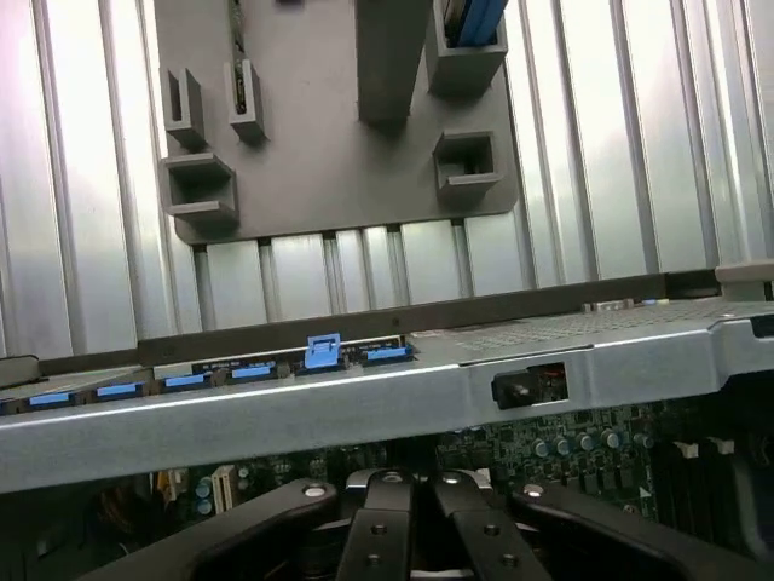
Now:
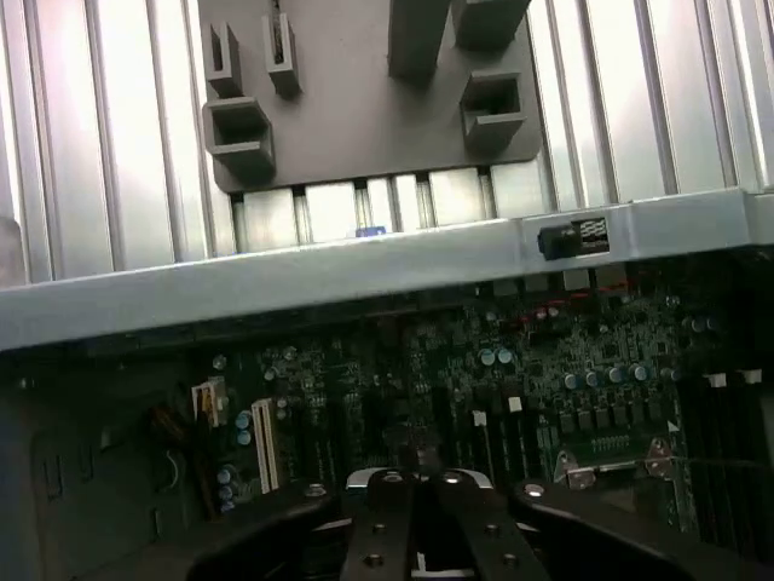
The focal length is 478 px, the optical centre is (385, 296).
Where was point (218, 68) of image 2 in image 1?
[176, 118]
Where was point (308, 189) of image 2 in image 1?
[275, 240]
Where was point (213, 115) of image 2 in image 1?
[170, 173]
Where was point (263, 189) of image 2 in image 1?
[226, 241]
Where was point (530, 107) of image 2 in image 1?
[505, 162]
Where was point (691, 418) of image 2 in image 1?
[662, 487]
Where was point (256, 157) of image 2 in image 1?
[218, 215]
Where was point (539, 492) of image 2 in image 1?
on the gripper
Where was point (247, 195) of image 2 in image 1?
[210, 246]
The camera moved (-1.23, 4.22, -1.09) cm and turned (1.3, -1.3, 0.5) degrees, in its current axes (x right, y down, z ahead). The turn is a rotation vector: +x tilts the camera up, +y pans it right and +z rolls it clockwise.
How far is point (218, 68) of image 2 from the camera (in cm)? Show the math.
Same point in image 1: (176, 118)
Lens distortion: small
With the camera's turn undone = (176, 118) rotated by (-1.3, 1.3, -0.5) degrees = (189, 134)
Parallax in y = 134 - 68 = 66 px
Pixels from centre = 134 - 296 = -162 px
Depth = (focal length * move down - pixels from centre * move ahead) / parallax = (478 * 4.22 - (-162) * (-1.09)) / 66 = (2017.16 - 176.58) / 66 = 1840.58 / 66 = 27.9 cm
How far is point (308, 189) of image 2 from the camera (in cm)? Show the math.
Same point in image 1: (275, 240)
Lens distortion: small
With the camera's turn undone = (275, 240) rotated by (-1.3, 1.3, -0.5) degrees = (286, 252)
Parallax in y = 252 - 189 = 63 px
Pixels from centre = 252 - 296 = -44 px
Depth = (focal length * move down - pixels from centre * move ahead) / parallax = (478 * 4.22 - (-44) * (-1.09)) / 63 = (2017.16 - 47.96) / 63 = 1969.2 / 63 = 31.3 cm
